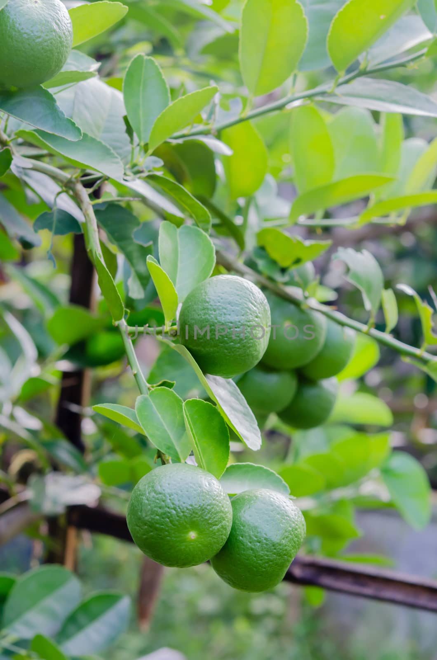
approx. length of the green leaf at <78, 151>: 5.3 cm
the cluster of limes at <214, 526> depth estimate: 38.4 cm
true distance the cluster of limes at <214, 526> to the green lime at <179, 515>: 1.6 cm
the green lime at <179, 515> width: 4.3 cm
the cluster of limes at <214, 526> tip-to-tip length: 7.4 cm
